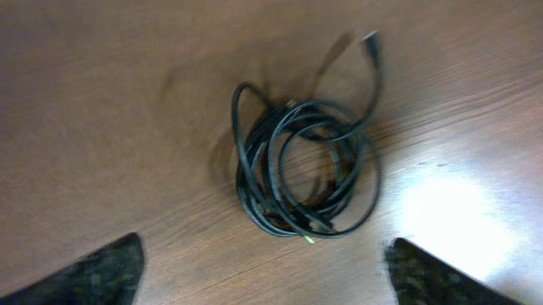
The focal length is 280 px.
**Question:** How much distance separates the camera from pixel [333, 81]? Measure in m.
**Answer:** Roughly 0.309 metres.

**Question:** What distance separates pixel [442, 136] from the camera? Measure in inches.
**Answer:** Roughly 13.1 inches.

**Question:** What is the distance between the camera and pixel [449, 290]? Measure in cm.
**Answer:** Roughly 6.7 centimetres.

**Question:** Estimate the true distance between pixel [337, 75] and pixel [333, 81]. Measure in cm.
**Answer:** Roughly 0.8 centimetres.

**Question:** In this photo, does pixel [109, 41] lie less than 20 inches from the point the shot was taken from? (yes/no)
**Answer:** Yes.

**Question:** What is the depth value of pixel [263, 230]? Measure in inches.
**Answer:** Roughly 12.1 inches.

